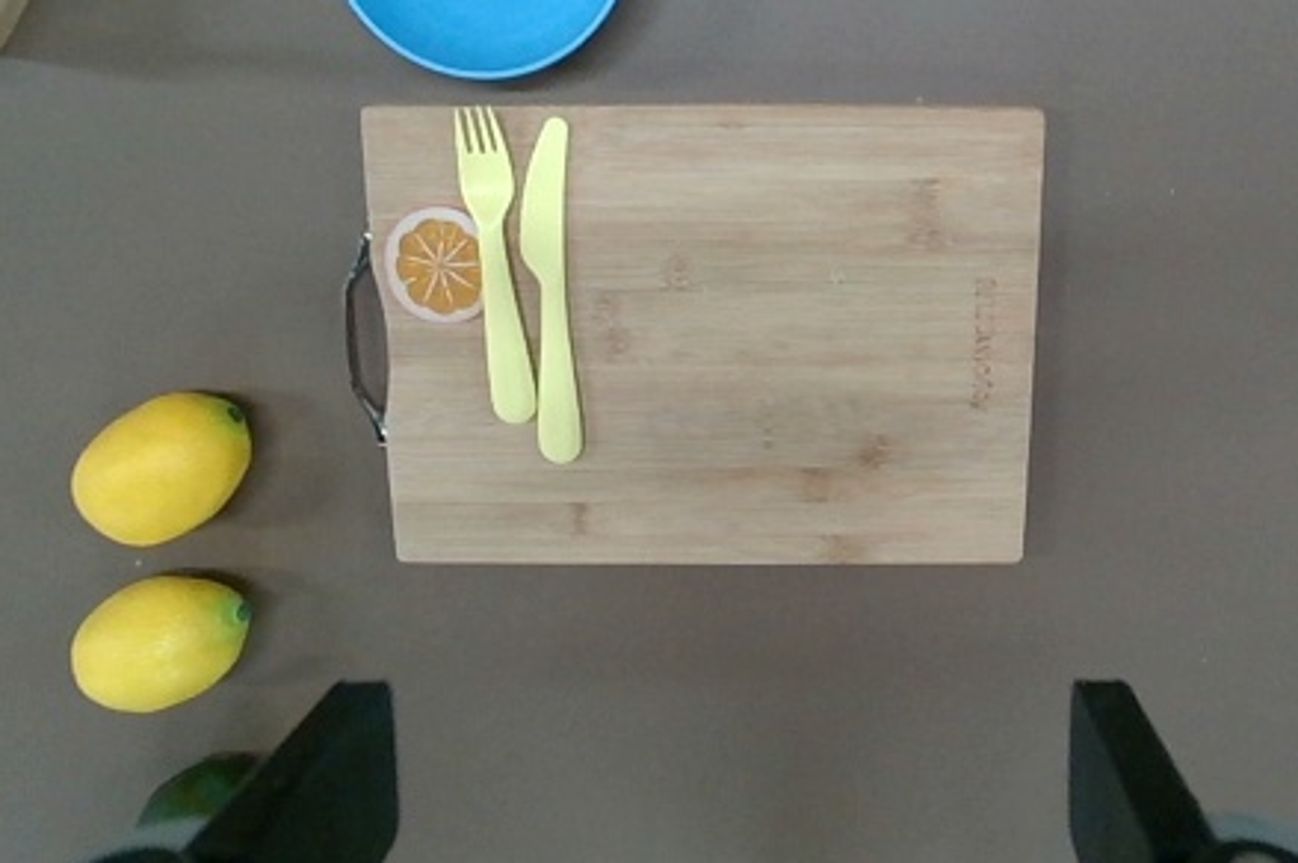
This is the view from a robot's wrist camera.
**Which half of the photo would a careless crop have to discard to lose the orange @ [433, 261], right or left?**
left

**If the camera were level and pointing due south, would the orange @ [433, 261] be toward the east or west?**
east

